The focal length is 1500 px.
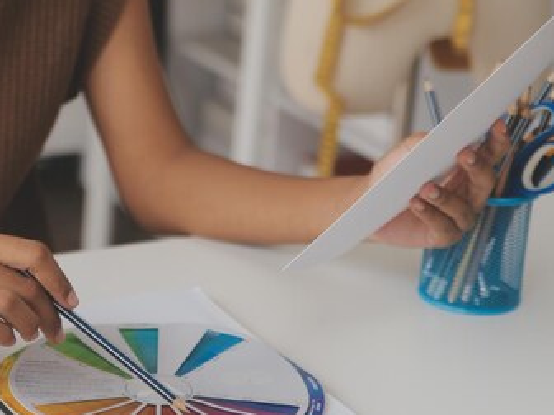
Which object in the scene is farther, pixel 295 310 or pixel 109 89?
pixel 109 89

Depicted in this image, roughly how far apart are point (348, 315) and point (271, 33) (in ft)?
5.43

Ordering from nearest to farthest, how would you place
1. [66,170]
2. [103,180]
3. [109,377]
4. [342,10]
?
[109,377] < [342,10] < [103,180] < [66,170]

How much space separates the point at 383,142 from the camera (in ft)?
9.25

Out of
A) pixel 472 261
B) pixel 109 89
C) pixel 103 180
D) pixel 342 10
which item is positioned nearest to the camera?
pixel 472 261

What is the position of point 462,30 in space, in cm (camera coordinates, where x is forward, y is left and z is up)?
(210, -26, 25)

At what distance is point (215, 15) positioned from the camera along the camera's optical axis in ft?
11.0

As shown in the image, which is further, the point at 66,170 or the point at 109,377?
the point at 66,170

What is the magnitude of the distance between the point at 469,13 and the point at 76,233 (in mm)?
1420

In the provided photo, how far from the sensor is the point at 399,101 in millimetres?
2303

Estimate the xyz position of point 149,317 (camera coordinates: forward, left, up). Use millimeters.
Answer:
(1178, 100, -86)

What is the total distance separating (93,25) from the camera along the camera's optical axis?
1.53 metres

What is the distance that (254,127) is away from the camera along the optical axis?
289cm

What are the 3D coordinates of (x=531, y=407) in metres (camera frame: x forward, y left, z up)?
(1.12, -0.19, -0.15)

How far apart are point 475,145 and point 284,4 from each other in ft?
5.36

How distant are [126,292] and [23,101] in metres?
0.35

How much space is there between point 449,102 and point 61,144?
831 mm

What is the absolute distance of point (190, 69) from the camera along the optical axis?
3.40m

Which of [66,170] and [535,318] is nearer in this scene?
[535,318]

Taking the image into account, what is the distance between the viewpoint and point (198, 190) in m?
1.44

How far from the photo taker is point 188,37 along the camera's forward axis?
333cm

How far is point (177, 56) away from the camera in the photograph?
336cm

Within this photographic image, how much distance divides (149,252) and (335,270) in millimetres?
165
